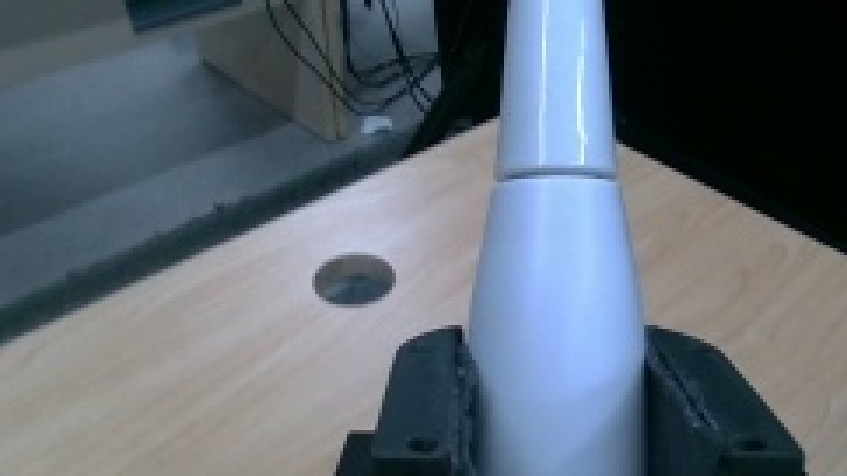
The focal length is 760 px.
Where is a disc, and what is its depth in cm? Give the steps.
Location: (351, 278)
Opposite edges: (313, 280), (393, 280)
Apparent size = 393 - 313 = 80 px
Real size ≈ 5.0 cm
Distance from the camera = focal length · real size / apparent size = 760 · 5.0 / 80 = 47.5 cm
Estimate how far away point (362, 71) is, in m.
1.970
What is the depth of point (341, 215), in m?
0.509
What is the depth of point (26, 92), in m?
1.910
